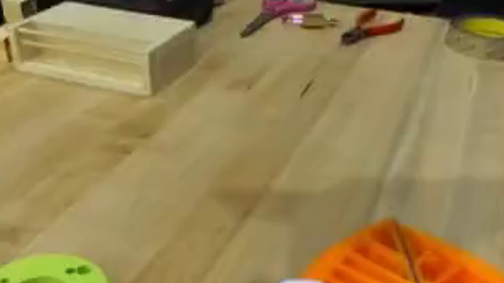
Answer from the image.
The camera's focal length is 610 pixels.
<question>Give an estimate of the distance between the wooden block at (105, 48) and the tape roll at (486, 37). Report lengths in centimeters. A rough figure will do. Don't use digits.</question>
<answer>forty-seven centimetres</answer>
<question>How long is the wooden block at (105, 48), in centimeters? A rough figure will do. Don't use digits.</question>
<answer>twenty-one centimetres</answer>
